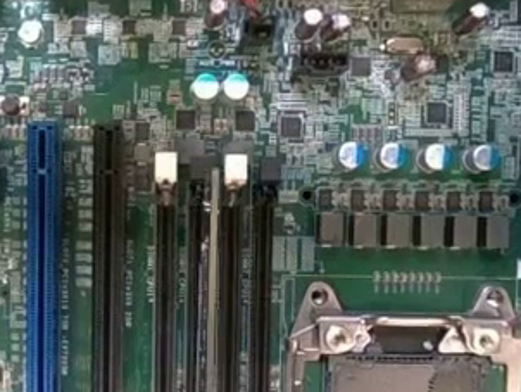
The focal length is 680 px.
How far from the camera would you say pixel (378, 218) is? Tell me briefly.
Relative to the camera, pixel (378, 218) sits at a depth of 22 cm.
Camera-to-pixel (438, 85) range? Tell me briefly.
Pixel (438, 85) appears at a camera distance of 23 cm.
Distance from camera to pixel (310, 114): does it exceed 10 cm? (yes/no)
Yes
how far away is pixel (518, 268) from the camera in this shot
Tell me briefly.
Seen from the camera, pixel (518, 268) lies at a depth of 23 cm.
